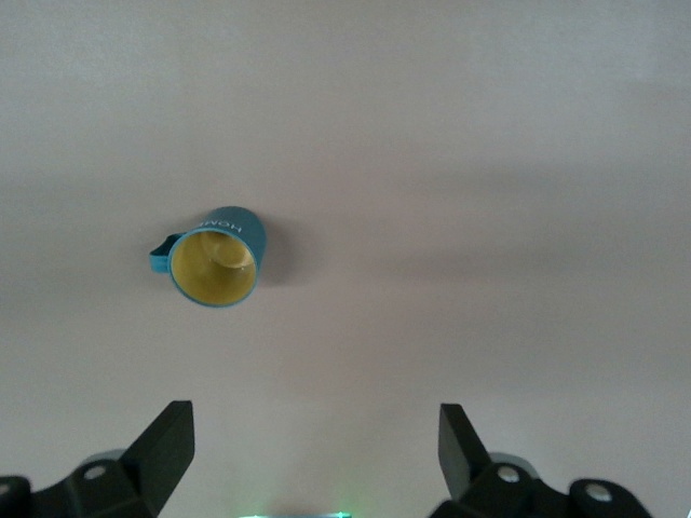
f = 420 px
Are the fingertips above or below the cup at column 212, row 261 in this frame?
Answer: below
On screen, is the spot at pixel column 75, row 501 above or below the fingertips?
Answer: below
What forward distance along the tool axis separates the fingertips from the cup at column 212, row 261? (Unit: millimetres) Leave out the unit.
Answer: 325
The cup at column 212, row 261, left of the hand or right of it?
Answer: left
